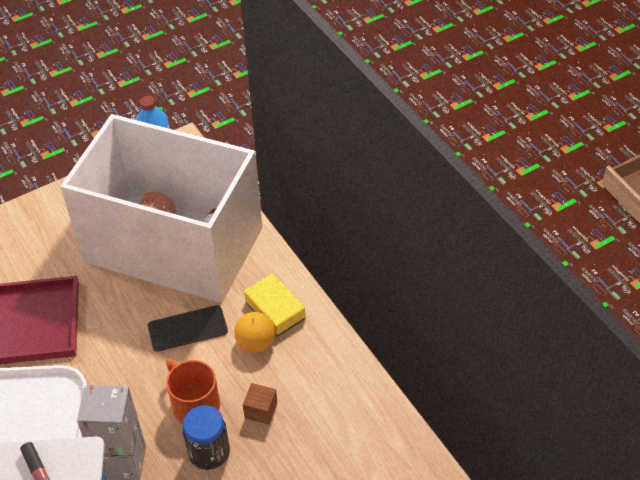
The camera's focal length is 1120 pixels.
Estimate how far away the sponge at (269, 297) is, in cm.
218.0
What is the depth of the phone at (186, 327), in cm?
209.3
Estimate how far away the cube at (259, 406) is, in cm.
195.2
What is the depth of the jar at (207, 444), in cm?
197.3
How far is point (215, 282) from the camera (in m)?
2.086
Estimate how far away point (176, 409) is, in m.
1.936
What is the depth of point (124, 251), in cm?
212.1
